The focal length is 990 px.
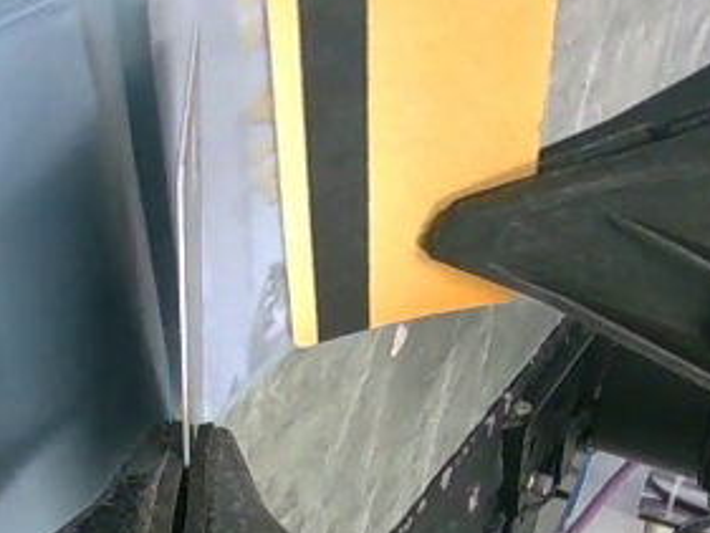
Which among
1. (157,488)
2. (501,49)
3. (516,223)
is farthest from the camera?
(516,223)

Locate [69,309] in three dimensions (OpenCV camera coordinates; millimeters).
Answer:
(-44, 7, 150)

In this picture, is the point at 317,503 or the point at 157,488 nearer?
the point at 157,488

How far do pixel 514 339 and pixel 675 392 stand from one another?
0.099m

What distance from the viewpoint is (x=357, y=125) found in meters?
0.196

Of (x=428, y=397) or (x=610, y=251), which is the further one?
(x=428, y=397)

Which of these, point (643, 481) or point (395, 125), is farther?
point (643, 481)

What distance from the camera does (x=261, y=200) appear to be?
0.639 ft

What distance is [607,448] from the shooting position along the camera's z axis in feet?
1.571

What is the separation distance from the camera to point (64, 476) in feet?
0.512

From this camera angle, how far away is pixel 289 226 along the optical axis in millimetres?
204

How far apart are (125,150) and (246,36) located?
3.6cm

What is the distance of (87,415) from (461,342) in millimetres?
202

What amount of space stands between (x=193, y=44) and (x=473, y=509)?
0.926 ft

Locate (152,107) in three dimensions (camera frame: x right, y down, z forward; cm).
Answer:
(-3.3, -2.6, 15.9)

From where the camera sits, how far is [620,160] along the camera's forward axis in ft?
0.686

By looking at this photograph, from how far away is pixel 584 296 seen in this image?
0.225m

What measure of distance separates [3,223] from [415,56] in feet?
0.288

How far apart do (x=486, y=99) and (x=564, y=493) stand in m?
0.341

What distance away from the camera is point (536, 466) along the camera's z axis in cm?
43.8

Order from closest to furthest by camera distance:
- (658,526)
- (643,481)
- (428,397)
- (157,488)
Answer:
(157,488)
(428,397)
(643,481)
(658,526)

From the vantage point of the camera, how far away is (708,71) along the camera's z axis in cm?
22.1

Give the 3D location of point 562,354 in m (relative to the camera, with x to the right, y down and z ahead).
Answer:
(0.091, 0.040, 0.452)
